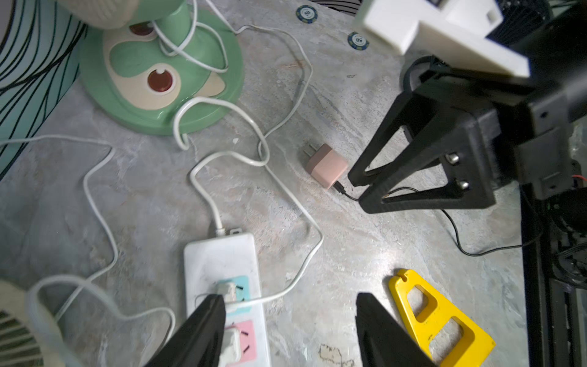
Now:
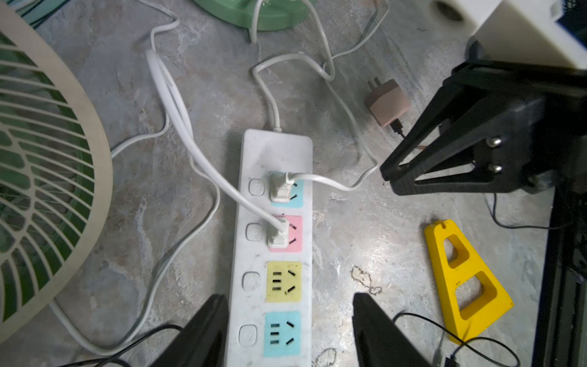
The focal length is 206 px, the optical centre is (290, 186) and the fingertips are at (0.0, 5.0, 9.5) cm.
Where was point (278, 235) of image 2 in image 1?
[226, 355]
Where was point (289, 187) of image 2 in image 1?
[234, 294]
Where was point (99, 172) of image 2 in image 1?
[45, 345]
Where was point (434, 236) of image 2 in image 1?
[396, 292]
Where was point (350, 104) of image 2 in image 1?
[291, 176]
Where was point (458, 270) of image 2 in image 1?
[427, 322]
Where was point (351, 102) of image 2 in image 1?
[292, 173]
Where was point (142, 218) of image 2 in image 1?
[105, 356]
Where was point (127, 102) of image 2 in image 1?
[77, 243]
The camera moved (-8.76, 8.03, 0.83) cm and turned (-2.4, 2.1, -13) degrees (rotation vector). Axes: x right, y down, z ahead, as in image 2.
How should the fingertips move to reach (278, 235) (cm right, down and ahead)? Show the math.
Match in image 1: (226, 355)
Lens distortion: small
Corrected for the turn = (226, 355) rotated by (2.4, -2.1, 13) degrees = (185, 325)
Disparity in x = 185 − 278 = -93 px
Pixels from centre = 185 − 290 = -105 px
Depth = (focal length × move right − pixels from centre × move ahead) ÷ disparity = (206 × (-8.76) − (-105) × 0.83) ÷ (-93) = (-1804.56 − (-87.15)) ÷ (-93) = -1717.41 ÷ (-93) = 18.5 cm
Right of the camera ≈ -1.0 cm
Down from the camera ≈ 4.1 cm
From the fingertips = (right, down, depth) − fingertips = (-1.0, 4.1, 18.5) − (0.0, 5.0, 9.5) = (-1.0, -0.9, 9.0) cm
If I closed now, would that point be between the fingertips? no
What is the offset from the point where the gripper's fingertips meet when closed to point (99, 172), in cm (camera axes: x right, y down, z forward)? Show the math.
Match in image 1: (45, 345)
Lens distortion: small, but non-square pixels can throw off triangulation
Estimated depth ≈ 16.7 cm
Right of the camera = (x − centre x) × depth ÷ focal length = (99 − 290) × 16.7 ÷ 206 = -15.5 cm
Down from the camera = (y − centre y) × depth ÷ focal length = (172 − 186) × 16.7 ÷ 206 = -1.1 cm
From the fingertips = (right, down, depth) − fingertips = (-15.5, -1.1, 16.7) − (0.0, 5.0, 9.5) = (-15.5, -6.1, 7.2) cm
If I closed now, would that point be between the fingertips? no
